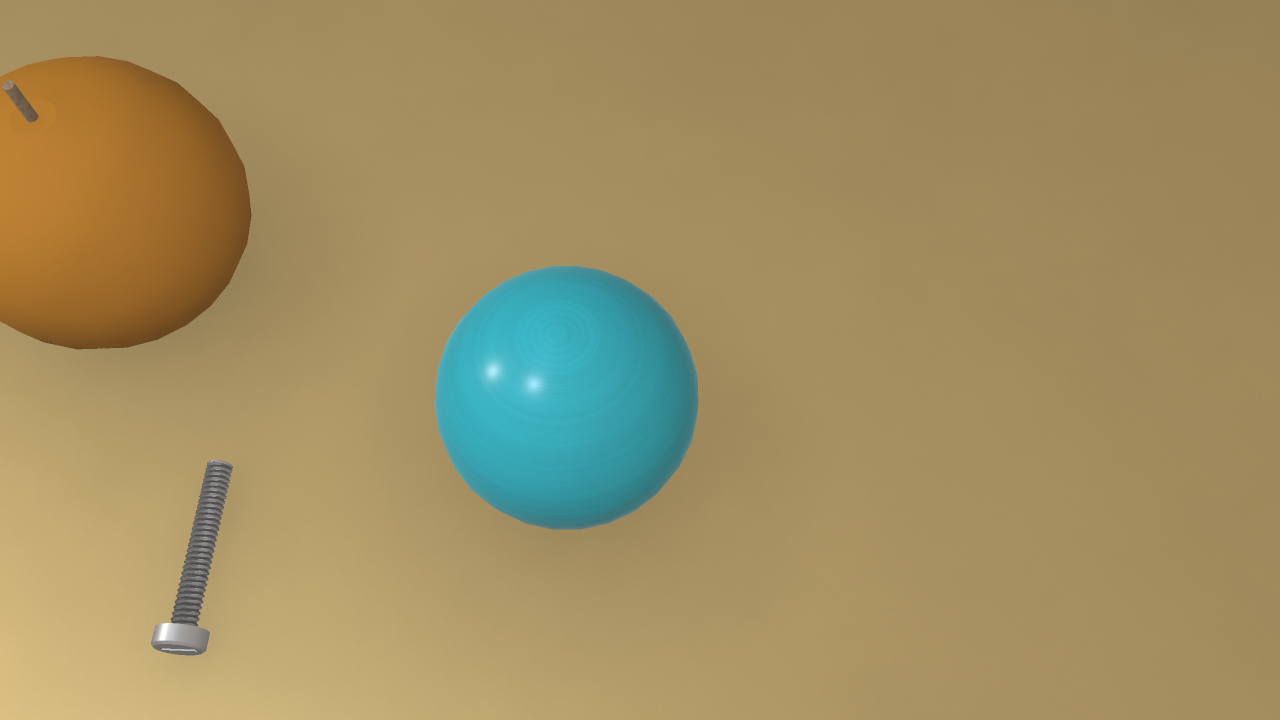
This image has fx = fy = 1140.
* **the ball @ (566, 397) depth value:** 8.6 inches.
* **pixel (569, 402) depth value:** 8.6 inches.
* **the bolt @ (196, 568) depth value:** 9.9 inches.
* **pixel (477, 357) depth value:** 8.9 inches.
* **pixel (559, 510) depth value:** 9.0 inches.
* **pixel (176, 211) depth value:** 9.8 inches.
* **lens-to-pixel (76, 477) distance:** 10.7 inches.
